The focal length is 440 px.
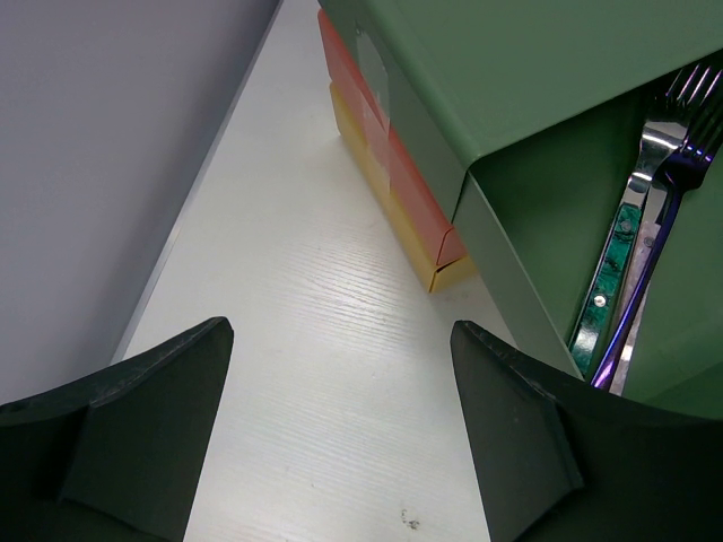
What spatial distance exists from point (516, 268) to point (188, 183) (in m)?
0.392

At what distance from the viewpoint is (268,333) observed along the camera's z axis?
0.403m

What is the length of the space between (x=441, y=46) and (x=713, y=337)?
0.211 meters

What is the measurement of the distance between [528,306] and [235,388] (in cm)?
27.5

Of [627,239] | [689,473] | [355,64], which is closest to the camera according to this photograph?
[689,473]

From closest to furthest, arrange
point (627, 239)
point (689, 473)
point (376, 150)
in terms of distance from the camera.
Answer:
point (689, 473) → point (627, 239) → point (376, 150)

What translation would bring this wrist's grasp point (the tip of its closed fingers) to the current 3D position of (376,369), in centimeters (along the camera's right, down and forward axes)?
(2.3, 6.3, 23.5)

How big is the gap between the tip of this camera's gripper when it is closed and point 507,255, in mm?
95

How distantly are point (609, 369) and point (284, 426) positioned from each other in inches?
10.08

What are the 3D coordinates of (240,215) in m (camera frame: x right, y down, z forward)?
(-0.118, -0.064, 0.446)

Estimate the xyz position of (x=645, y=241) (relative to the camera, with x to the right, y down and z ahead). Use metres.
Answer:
(0.159, -0.020, 0.240)

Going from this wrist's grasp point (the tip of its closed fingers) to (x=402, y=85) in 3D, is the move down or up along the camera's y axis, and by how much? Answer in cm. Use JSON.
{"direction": "up", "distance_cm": 11.6}

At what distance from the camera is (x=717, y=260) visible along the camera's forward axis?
24.5 cm

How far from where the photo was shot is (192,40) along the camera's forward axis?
1.489ft

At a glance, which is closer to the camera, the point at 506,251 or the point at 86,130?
the point at 506,251

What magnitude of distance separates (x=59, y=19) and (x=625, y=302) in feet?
1.355

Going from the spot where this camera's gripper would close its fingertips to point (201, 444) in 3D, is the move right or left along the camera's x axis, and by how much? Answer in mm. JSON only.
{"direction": "left", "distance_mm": 39}

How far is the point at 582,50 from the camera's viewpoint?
208 millimetres

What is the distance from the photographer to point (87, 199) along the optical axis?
374 millimetres

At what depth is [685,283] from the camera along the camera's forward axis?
242 mm

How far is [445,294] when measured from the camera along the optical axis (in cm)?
40.2

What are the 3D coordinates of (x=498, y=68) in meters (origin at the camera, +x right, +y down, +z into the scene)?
(0.068, -0.100, 0.209)

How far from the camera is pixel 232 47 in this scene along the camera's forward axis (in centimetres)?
52.5

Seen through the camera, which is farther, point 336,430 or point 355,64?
point 336,430

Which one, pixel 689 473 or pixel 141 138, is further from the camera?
pixel 141 138

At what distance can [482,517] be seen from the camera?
0.341 m

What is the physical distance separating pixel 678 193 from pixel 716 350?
8.8cm
